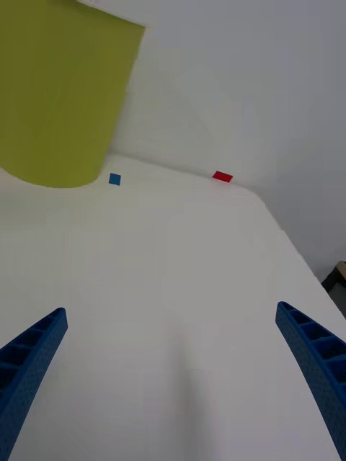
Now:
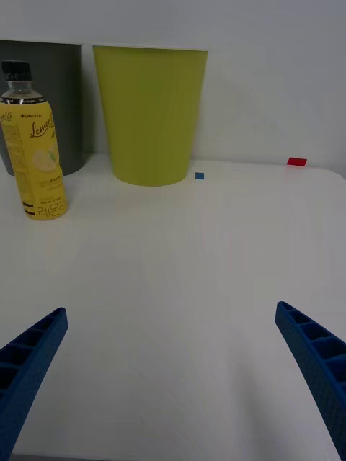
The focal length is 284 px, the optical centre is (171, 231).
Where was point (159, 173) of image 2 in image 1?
[62, 172]
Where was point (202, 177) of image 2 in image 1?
[117, 181]
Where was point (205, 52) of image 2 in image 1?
[142, 28]
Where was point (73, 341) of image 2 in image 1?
out of view
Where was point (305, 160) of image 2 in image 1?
[230, 177]
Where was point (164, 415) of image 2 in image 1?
out of view
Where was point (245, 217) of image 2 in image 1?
[163, 247]
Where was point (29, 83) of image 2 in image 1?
out of view
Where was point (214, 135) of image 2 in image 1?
[139, 129]
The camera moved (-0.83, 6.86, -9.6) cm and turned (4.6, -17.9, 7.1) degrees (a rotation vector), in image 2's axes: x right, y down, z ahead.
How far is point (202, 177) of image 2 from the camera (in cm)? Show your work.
Same point in image 1: (117, 181)
Lens distortion: small
Corrected for the turn = (117, 181) rotated by (-4.6, 17.9, -7.1) degrees = (202, 206)
Shift in y = 206 − 177 = 29 px
Pixels from centre = 206 − 231 = -25 px
Depth = (focal length × move down − pixels from centre × move ahead) ÷ shift = (284 × 6.86 − (-25) × (-9.6)) ÷ 29 = (1948.24 − 240) ÷ 29 = 1708.24 ÷ 29 = 58.9 cm
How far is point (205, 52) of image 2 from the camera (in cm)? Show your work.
Same point in image 1: (142, 28)
Lens distortion: small
Corrected for the turn = (142, 28) rotated by (-4.6, 17.9, -7.1) degrees = (208, 59)
Shift in y = 59 − 52 = 7 px, too small to triangulate
Depth ≈ 44.8 cm
